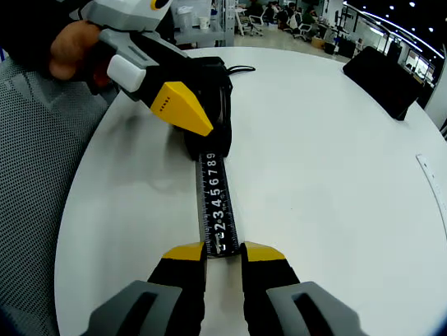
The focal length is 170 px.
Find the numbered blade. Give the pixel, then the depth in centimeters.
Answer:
[213,198], 13.3 centimeters

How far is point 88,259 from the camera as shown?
0.108 m

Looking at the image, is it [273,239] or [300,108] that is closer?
[273,239]

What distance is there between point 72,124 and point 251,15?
172.64 inches

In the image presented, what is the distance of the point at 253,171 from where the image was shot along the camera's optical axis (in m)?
0.169

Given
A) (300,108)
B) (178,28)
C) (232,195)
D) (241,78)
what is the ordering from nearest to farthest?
(232,195)
(300,108)
(241,78)
(178,28)

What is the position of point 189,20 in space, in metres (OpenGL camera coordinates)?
(-0.198, 0.871, -0.749)

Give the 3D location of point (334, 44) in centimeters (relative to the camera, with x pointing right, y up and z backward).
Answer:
(286.7, 307.7, -288.4)

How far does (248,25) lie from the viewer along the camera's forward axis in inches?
123.20

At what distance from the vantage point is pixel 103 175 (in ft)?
0.532

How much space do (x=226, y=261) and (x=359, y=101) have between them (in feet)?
1.313

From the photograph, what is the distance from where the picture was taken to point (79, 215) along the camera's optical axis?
13.1 cm

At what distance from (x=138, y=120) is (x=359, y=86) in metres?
0.522

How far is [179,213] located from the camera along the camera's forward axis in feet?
0.466

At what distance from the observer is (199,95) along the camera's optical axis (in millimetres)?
131

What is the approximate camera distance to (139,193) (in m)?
0.152

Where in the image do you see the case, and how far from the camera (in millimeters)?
[216,103], 135 millimeters

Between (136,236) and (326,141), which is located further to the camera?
(326,141)

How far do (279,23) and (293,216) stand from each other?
5618 mm
